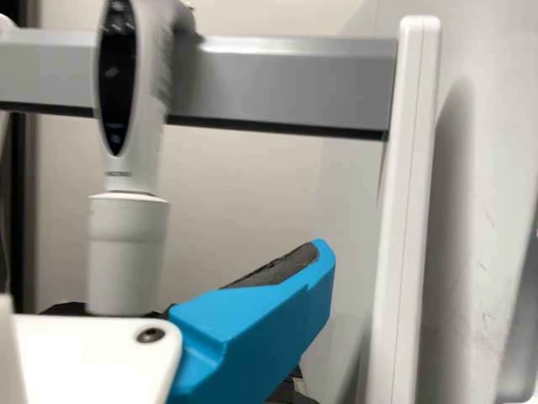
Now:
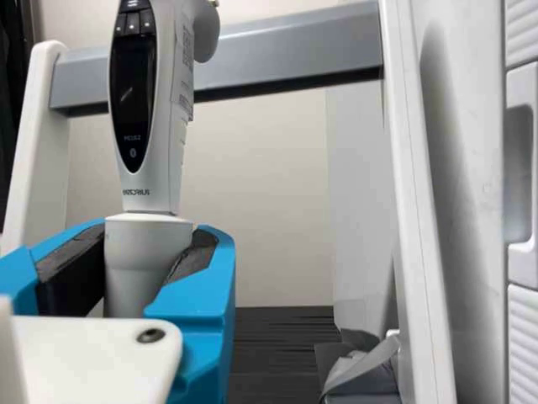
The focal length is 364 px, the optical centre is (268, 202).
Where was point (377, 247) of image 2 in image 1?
[351, 306]
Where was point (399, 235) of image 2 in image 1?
[369, 358]
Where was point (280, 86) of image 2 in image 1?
[262, 126]
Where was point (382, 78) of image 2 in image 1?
[385, 142]
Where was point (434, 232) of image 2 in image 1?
[412, 367]
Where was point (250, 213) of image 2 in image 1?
[238, 206]
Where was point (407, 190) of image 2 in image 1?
[389, 303]
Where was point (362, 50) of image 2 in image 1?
[369, 105]
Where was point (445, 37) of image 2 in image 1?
[476, 107]
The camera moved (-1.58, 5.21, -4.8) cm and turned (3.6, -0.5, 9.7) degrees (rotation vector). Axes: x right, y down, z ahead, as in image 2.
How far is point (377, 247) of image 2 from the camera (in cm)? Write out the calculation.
In image 1: (351, 306)
Lens distortion: small
Without the rotation = (351, 306) rotated by (-3.6, 0.5, -9.7) degrees = (375, 315)
Shift in y = 315 - 247 = 68 px
Pixels from centre = 315 - 202 = 113 px
Depth = (focal length * move down - pixels from centre * move ahead) / shift = (364 * 5.21 - 113 * (-4.8)) / 68 = (1896.44 - (-542.4)) / 68 = 2438.84 / 68 = 35.9 cm
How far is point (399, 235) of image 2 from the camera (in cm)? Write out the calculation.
In image 1: (369, 358)
Lens distortion: small
Without the rotation = (369, 358) rotated by (-3.6, 0.5, -9.7) degrees = (403, 366)
Shift in y = 366 - 235 = 131 px
Pixels from centre = 366 - 202 = 164 px
Depth = (focal length * move down - pixels from centre * move ahead) / shift = (364 * 5.21 - 164 * (-4.8)) / 131 = (1896.44 - (-787.2)) / 131 = 2683.64 / 131 = 20.5 cm
